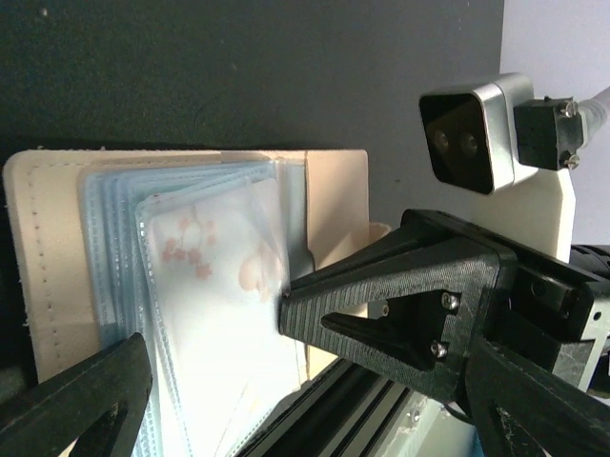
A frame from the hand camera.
* **pixel (477, 60) range from camera:** 422 mm
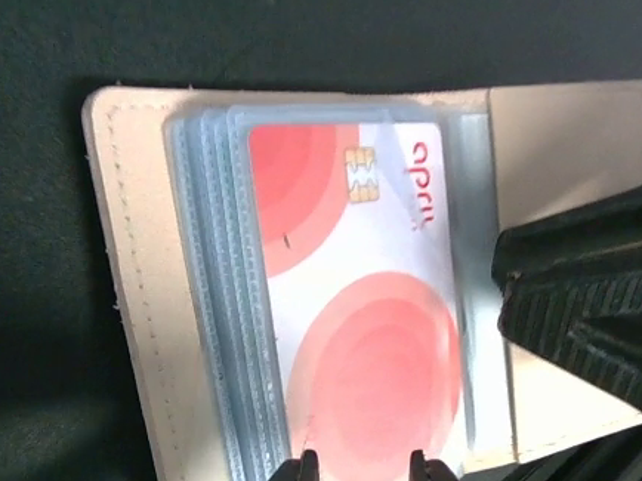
* **pixel (269, 385) range from camera:** 110 mm
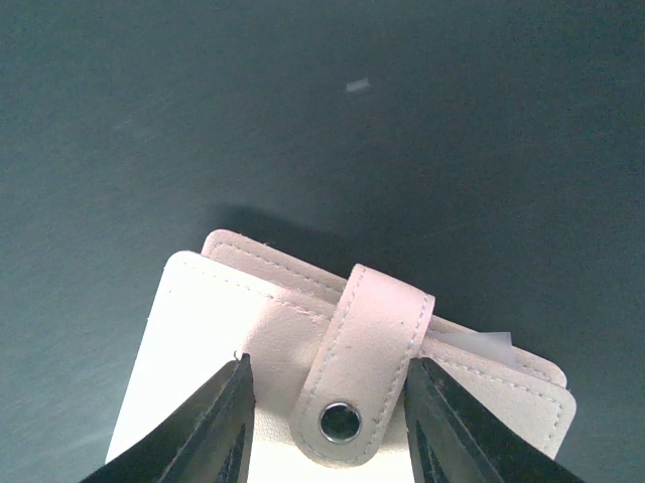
* **pixel (548, 246) range from camera:** 103 mm
